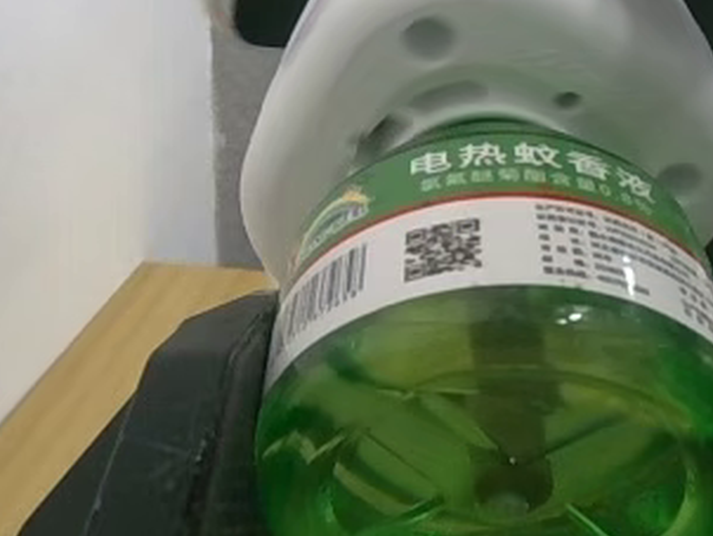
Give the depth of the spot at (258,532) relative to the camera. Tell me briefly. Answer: 78 mm.
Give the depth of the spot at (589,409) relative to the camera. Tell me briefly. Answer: I'd estimate 70 mm.
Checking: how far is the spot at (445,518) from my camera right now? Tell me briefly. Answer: Looks like 79 mm.
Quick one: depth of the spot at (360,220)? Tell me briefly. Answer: I'd say 79 mm.
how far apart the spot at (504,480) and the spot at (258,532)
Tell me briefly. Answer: Best guess: 21 mm.
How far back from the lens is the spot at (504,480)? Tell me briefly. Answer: Around 76 mm.
